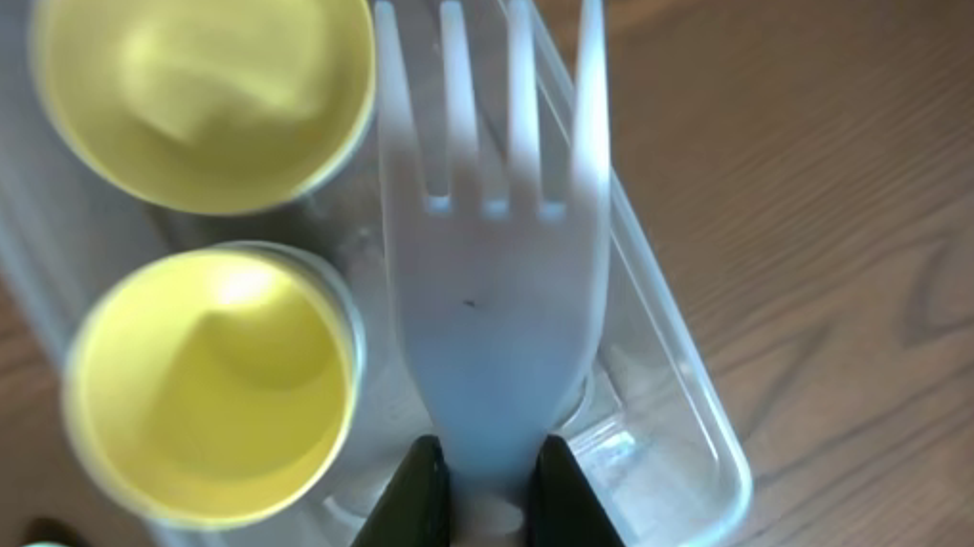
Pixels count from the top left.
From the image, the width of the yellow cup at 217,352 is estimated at 8 cm.
